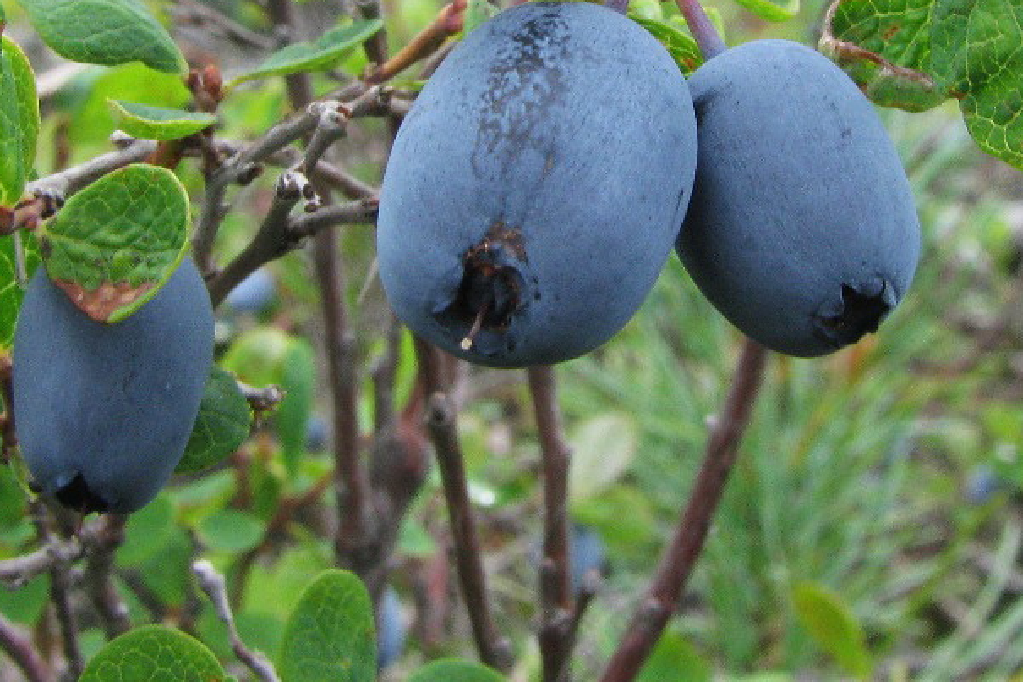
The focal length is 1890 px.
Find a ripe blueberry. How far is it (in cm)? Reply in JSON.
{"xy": [536, 187], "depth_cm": 5.4}
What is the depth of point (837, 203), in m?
0.057
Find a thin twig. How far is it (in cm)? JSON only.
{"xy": [459, 508], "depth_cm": 8.9}
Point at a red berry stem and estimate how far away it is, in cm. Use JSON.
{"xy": [692, 9], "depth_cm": 6.3}
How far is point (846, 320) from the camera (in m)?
0.058
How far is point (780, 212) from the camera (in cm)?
5.7
